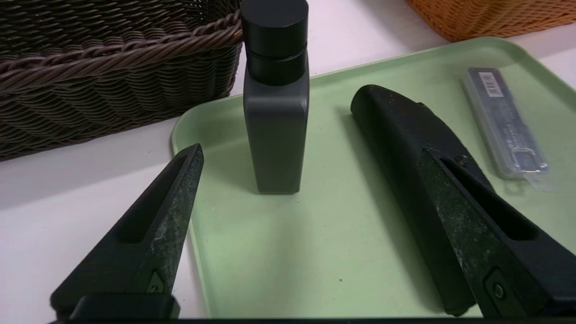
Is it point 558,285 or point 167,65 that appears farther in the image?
point 167,65

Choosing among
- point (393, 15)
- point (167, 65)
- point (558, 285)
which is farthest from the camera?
point (393, 15)

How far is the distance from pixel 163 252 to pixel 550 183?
300mm

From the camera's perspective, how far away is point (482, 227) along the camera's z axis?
81 millimetres

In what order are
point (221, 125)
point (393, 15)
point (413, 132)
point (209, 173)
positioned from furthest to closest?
point (393, 15) > point (221, 125) > point (209, 173) > point (413, 132)

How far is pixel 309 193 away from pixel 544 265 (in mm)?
170

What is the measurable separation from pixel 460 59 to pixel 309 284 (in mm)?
298

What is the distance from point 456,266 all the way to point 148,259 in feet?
0.575

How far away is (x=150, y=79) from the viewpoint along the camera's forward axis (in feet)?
0.683

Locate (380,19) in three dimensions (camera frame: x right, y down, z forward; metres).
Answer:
(0.118, -0.184, 0.368)

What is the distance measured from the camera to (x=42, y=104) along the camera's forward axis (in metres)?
0.192

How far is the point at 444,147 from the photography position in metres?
0.217

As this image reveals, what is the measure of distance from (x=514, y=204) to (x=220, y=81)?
0.258 metres

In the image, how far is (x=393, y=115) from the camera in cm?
22.7

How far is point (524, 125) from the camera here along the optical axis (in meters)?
0.255

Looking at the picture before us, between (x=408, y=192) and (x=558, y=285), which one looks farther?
(x=408, y=192)

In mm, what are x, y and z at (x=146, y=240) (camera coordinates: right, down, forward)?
(-36, 19, 73)

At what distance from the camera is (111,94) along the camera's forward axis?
21.1 centimetres

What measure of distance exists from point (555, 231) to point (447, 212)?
0.191m

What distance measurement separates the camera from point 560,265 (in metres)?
0.067

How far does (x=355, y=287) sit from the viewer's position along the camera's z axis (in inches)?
7.66

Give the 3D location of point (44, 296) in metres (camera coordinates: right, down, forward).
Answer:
(-0.162, 0.089, 0.191)
